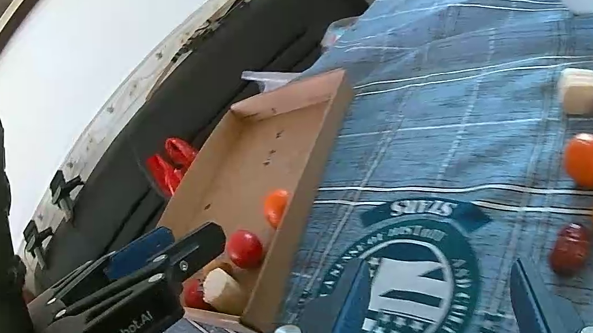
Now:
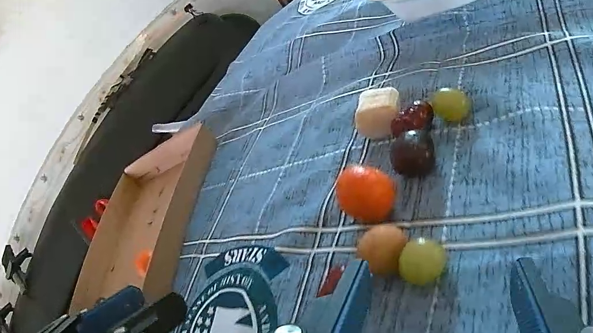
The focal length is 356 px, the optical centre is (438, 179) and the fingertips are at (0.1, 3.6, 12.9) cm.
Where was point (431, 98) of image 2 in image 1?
out of view
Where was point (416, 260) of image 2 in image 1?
out of view
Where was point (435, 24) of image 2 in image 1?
out of view
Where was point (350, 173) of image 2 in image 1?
[576, 141]
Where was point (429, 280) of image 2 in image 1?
out of view
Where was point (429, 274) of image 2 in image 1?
out of view
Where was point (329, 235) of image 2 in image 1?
[538, 196]
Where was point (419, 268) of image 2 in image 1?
out of view
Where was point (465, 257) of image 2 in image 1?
out of view
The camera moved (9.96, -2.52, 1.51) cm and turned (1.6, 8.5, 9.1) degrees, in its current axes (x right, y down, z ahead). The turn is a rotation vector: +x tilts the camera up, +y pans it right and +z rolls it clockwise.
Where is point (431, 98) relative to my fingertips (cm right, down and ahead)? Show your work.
Same point in image 1: out of view, so can't triangulate
Depth ≈ 22.9 cm
Right of the camera = (x − centre x) × depth ÷ focal length = (431 − 438) × 22.9 ÷ 356 = -0.5 cm
Down from the camera = (y − centre y) × depth ÷ focal length = (98 − 179) × 22.9 ÷ 356 = -5.2 cm
From the fingertips = (right, down, depth) − fingertips = (-0.5, -5.2, 22.9) − (0.1, 3.6, 12.9) = (-0.6, -8.8, 10.0) cm
Between the fingers? no
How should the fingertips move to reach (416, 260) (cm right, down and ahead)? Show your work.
Same point in image 1: out of view, so can't triangulate
Depth ≈ 15.8 cm
Right of the camera = (x − centre x) × depth ÷ focal length = (416 − 438) × 15.8 ÷ 356 = -1.0 cm
Down from the camera = (y − centre y) × depth ÷ focal length = (260 − 179) × 15.8 ÷ 356 = 3.6 cm
From the fingertips = (right, down, depth) − fingertips = (-1.0, 3.6, 15.8) − (0.1, 3.6, 12.9) = (-1.1, 0.0, 2.9) cm
Between the fingers? no
